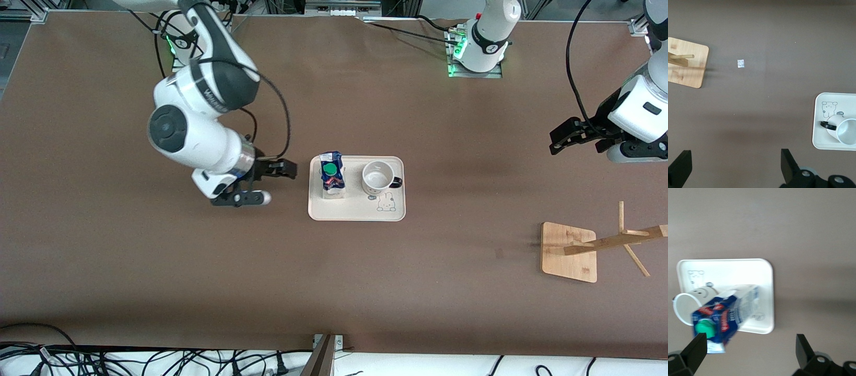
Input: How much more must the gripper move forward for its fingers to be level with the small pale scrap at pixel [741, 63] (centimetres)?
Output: 41.8 cm
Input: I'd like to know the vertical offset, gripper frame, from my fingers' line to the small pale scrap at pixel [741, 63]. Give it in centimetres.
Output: Up: 14.7 cm
